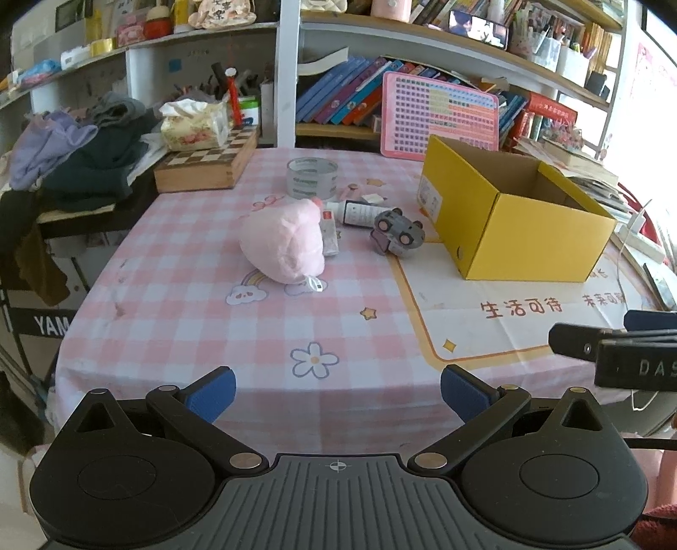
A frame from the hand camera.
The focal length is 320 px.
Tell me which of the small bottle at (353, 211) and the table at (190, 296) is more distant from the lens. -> the small bottle
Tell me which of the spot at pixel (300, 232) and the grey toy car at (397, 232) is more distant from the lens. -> the grey toy car at (397, 232)
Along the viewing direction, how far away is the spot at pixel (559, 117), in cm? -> roughly 69 centimeters
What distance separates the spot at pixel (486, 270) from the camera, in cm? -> roughly 35 centimeters
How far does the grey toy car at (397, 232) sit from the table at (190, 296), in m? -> roughly 0.24 meters
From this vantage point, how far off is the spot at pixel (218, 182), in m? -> roughly 0.47 meters
